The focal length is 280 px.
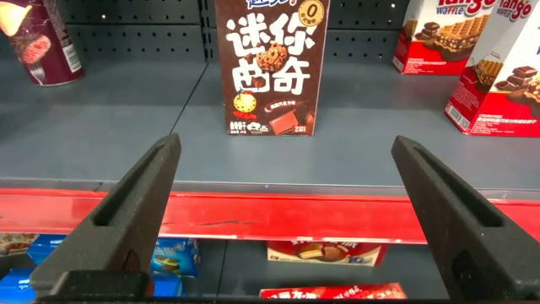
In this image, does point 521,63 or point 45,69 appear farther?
point 45,69

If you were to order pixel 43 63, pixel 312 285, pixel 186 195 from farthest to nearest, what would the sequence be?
pixel 312 285 → pixel 43 63 → pixel 186 195

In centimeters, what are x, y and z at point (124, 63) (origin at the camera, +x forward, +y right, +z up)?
(46.1, -24.1, 14.6)

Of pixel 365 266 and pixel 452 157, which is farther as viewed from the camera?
pixel 365 266

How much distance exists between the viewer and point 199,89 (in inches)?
14.98

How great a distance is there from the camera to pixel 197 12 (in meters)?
0.446

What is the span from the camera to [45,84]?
38.4 cm

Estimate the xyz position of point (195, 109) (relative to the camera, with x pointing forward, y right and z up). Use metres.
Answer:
(0.333, -0.088, 0.050)

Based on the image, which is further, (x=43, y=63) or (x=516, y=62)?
(x=43, y=63)

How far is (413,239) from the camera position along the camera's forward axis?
23.2 centimetres

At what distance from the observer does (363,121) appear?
1.023 ft

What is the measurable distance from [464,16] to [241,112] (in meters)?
0.336

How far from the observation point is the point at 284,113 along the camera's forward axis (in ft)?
0.894

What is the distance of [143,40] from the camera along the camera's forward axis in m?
0.469

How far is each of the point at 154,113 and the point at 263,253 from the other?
439mm

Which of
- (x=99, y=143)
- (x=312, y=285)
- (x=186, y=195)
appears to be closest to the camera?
(x=186, y=195)

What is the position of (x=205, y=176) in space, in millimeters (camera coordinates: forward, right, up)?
(239, -54, -21)

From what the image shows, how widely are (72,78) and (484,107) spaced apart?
517 millimetres

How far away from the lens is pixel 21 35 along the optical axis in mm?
350

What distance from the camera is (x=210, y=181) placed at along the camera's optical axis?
234 millimetres

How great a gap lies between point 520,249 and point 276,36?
0.210 m

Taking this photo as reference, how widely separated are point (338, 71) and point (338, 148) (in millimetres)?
210

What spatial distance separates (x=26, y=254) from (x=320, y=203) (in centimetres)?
71.2
